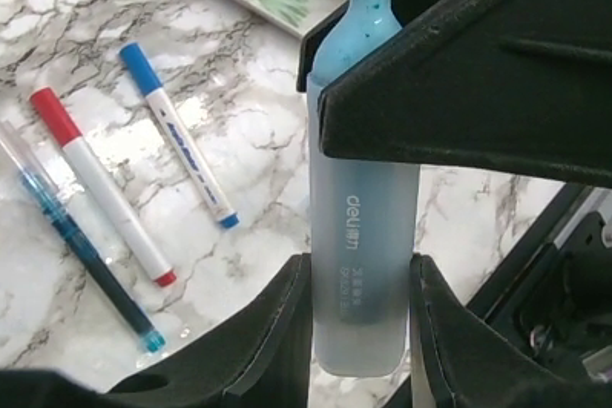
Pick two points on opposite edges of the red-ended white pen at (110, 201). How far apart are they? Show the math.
Actual size ≈ 12.2 cm
Opposite edges: (37, 93), (167, 284)
Size in the image = √((167 − 37)² + (284 − 93)²) = 231 px
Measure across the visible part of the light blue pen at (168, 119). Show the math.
Actual size ≈ 12.2 cm
Opposite edges: (127, 46), (231, 228)
Size in the image = √((231 − 127)² + (228 − 46)²) = 210 px
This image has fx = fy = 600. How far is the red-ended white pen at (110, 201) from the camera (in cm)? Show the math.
Depth = focal length × actual size ÷ size in the image = 600 × 12.2 ÷ 231 = 31.7 cm
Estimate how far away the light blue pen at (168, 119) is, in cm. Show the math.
Depth = focal length × actual size ÷ size in the image = 600 × 12.2 ÷ 210 = 34.9 cm
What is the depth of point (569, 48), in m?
0.10
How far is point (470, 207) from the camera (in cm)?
53.0
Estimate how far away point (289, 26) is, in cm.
42.2
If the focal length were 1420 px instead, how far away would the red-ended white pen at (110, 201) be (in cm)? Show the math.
Depth = focal length × actual size ÷ size in the image = 1420 × 12.2 ÷ 231 = 75.0 cm
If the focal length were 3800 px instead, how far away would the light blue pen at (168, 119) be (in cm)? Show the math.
Depth = focal length × actual size ÷ size in the image = 3800 × 12.2 ÷ 210 = 220.8 cm
